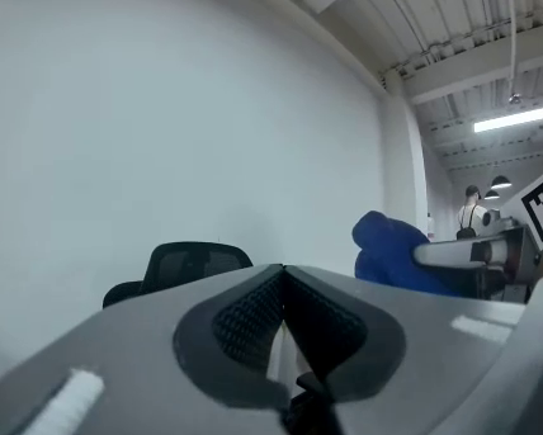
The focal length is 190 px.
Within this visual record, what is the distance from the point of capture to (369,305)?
0.234ft

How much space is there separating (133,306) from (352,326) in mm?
84

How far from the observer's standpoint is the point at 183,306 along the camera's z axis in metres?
0.071

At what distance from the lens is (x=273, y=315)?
4.25 inches

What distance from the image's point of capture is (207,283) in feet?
0.292

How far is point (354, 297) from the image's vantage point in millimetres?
78

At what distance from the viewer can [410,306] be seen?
65 mm

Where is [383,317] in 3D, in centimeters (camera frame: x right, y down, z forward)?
(4.0, 3.8, 6.3)

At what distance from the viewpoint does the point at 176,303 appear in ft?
0.237

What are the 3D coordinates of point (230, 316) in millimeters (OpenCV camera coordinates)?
(-16, 41, 76)

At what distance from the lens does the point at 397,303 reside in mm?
69

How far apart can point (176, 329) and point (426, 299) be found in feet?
0.309

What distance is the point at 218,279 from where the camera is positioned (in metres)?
0.093

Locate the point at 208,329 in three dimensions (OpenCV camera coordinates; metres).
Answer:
(-0.021, 0.038, 0.061)

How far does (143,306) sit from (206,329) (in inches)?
1.15
